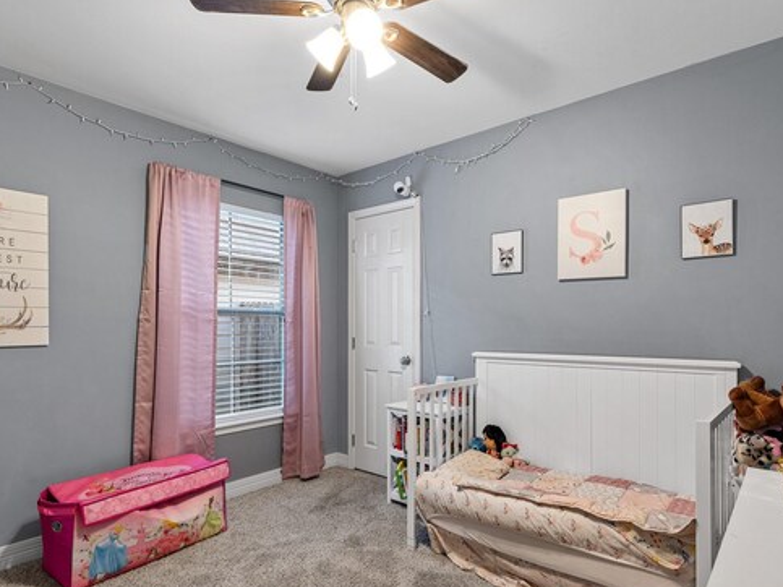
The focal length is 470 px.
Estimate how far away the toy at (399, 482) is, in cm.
308.6
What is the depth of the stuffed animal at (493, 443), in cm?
284.0
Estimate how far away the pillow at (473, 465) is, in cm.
252.9
